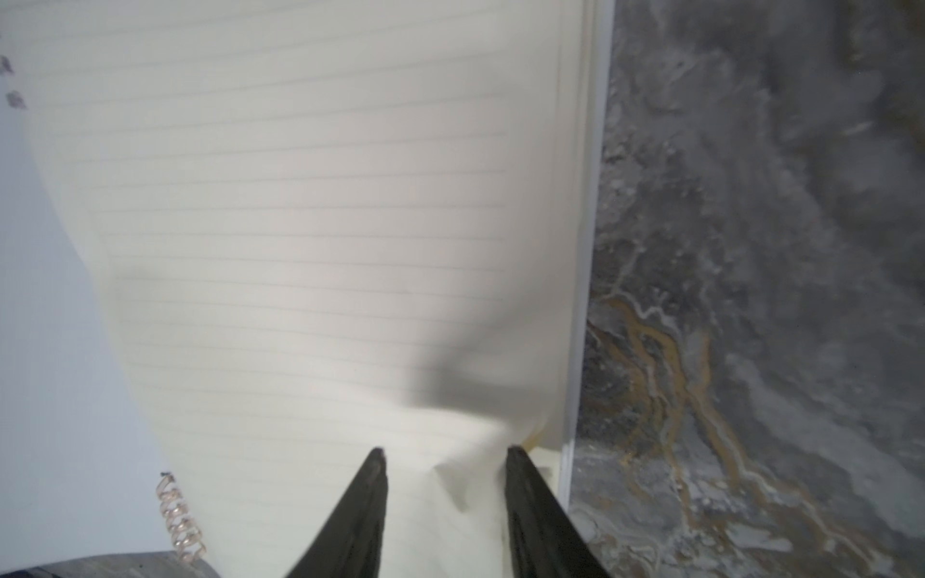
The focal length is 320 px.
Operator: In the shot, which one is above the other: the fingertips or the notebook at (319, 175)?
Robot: the notebook at (319, 175)
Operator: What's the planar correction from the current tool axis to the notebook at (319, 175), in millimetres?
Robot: 37 mm left; 72 mm up
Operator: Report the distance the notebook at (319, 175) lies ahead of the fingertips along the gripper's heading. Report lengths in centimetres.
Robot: approx. 3.2 cm
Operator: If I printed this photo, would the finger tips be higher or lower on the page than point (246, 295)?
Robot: lower
